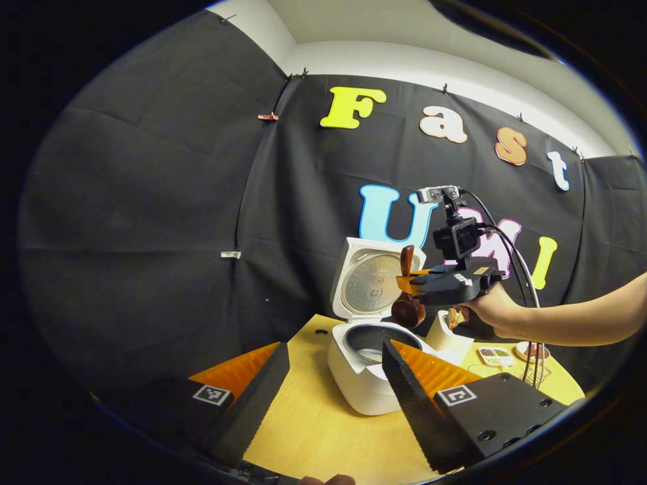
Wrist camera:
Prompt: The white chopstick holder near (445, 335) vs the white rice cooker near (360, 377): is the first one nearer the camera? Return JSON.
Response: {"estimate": false}

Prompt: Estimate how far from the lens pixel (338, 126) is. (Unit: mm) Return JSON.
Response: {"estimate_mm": 863}

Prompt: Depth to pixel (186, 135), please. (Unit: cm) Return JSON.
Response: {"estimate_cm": 52.4}

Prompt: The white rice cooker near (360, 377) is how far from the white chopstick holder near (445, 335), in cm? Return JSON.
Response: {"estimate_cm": 35.4}

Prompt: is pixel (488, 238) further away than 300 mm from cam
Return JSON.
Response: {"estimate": true}

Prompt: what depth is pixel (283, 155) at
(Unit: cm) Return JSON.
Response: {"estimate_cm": 90.8}

